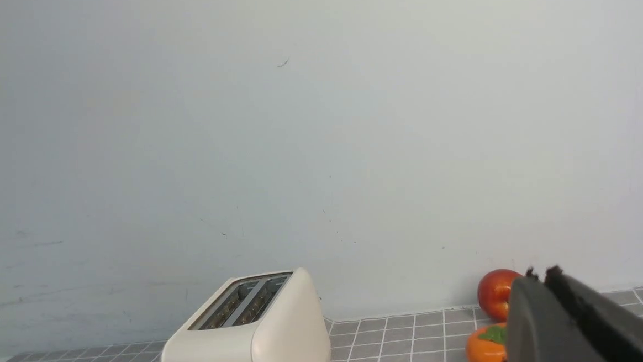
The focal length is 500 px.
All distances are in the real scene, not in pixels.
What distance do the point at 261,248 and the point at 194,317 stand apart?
0.28 meters

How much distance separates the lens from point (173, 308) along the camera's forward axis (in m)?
0.96

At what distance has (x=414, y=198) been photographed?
79.1cm

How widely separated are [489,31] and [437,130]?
0.507 ft

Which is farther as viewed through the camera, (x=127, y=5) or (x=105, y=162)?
(x=105, y=162)

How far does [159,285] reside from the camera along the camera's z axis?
3.131 feet

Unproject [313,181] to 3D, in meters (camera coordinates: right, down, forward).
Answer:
(-0.013, 0.001, 0.820)

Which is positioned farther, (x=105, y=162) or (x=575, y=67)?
(x=105, y=162)

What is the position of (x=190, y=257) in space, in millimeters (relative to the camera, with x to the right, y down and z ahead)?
(-236, 140, 919)

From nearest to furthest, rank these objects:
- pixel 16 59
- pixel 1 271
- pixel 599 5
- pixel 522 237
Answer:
pixel 599 5, pixel 522 237, pixel 16 59, pixel 1 271

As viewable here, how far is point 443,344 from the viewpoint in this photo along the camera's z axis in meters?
0.73

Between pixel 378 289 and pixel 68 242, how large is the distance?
58.8cm

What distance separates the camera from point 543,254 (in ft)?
2.52

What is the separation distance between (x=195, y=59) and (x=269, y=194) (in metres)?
0.24

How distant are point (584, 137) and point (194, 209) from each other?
633mm

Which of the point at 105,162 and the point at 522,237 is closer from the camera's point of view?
the point at 522,237

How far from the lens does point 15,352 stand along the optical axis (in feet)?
3.59

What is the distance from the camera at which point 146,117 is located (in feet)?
2.79

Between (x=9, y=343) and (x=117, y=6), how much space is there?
767 mm

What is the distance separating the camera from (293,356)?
1.933 feet

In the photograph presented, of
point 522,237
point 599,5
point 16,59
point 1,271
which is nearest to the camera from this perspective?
point 599,5

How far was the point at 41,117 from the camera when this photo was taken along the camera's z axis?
35.35 inches

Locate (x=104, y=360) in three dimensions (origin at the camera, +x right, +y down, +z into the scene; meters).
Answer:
(-0.412, 0.342, 0.972)
